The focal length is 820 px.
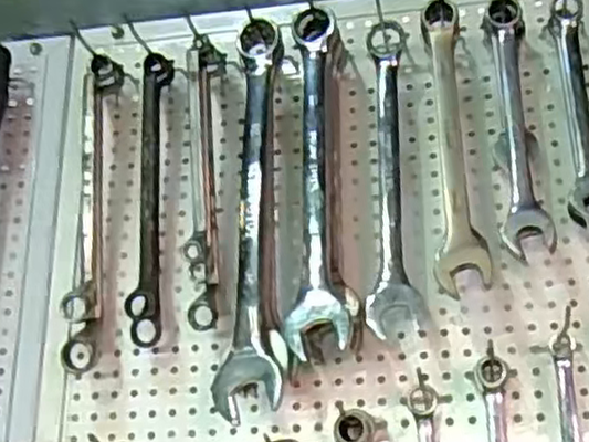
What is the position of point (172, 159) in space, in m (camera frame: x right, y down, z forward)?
(-0.102, -0.052, 0.705)

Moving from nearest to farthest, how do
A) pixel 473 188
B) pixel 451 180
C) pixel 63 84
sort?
pixel 451 180 → pixel 473 188 → pixel 63 84

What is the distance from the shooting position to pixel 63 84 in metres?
0.756

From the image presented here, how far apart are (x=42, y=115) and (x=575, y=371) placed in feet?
1.645

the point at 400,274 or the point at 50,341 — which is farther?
the point at 50,341

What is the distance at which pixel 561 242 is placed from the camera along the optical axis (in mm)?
605

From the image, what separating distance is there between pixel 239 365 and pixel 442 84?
0.248 metres

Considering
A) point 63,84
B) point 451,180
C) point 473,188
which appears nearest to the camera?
point 451,180

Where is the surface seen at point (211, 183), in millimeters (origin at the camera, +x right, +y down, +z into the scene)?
(-64, -29, 645)

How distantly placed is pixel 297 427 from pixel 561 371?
0.636 ft

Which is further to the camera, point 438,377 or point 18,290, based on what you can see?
point 18,290

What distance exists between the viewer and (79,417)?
65.0 centimetres

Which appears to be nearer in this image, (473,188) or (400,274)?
(400,274)

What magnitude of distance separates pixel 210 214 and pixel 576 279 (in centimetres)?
28.1

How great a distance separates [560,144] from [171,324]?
334mm

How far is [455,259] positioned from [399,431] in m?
0.134

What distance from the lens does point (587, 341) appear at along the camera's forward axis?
57.4 centimetres

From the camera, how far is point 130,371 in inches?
25.56

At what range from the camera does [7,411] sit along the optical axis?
2.186 feet

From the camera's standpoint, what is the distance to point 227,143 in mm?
699

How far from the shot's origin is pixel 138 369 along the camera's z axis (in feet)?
2.125

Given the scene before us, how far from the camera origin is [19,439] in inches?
25.83

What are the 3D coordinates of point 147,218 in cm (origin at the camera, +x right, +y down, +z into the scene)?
(-11.4, -0.2, 65.4)
